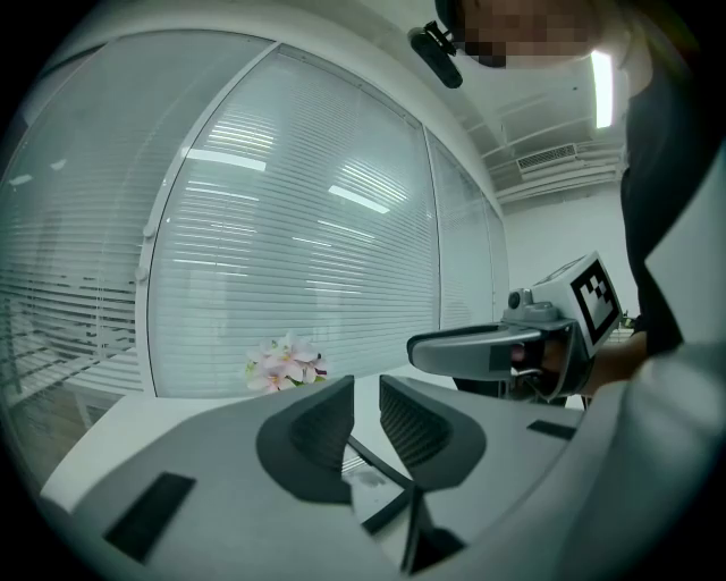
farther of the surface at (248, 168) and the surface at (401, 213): the surface at (401, 213)
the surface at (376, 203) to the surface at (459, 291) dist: 73.0 cm
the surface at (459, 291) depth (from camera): 96.3 cm
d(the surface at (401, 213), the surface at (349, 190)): 25.0 cm
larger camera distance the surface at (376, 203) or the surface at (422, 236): the surface at (422, 236)
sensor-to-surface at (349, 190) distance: 52.3 cm
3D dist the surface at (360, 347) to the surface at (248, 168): 62.7 cm
